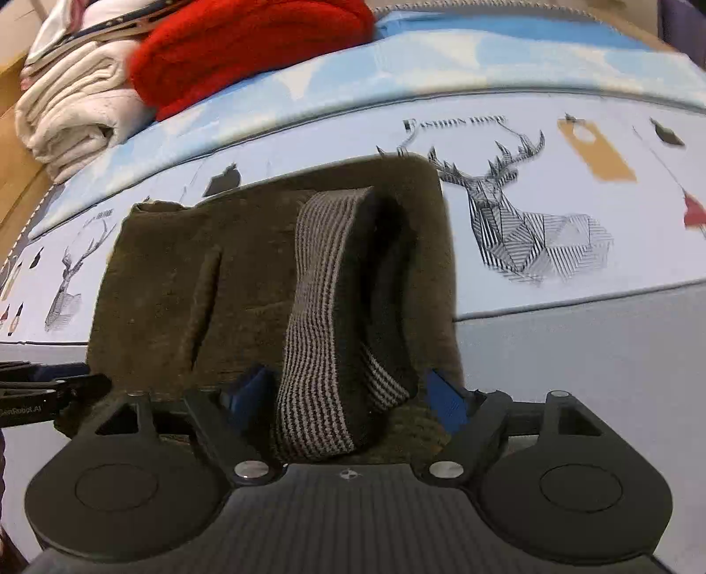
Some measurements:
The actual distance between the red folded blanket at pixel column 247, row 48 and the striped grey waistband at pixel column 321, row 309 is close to 68.7 cm.
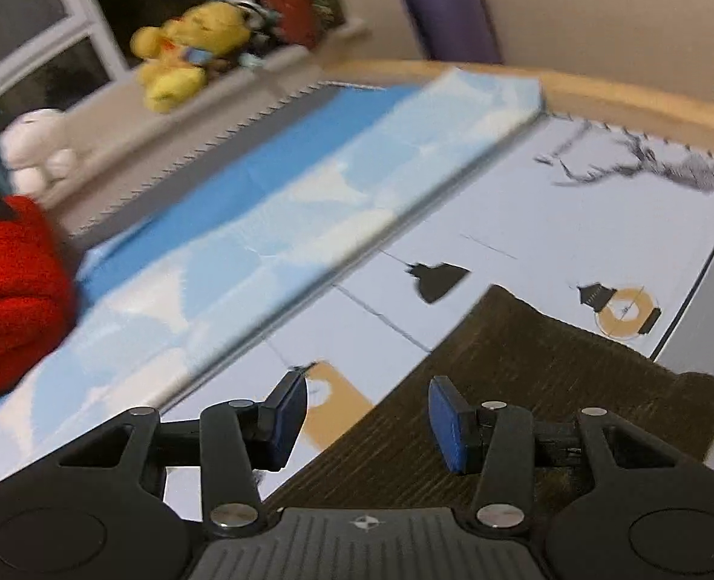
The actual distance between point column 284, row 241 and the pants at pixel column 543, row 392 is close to 40.4 cm.
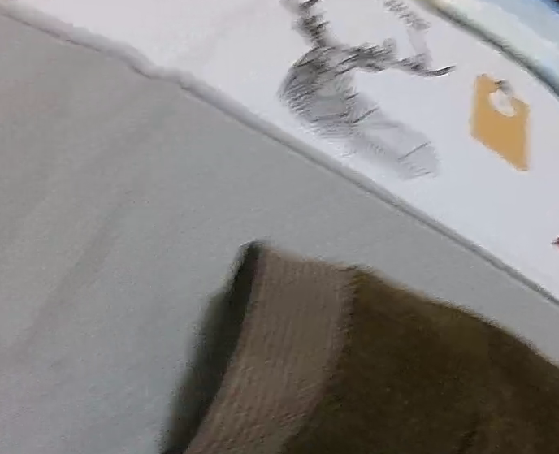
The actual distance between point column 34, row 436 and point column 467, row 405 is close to 18.8 cm.
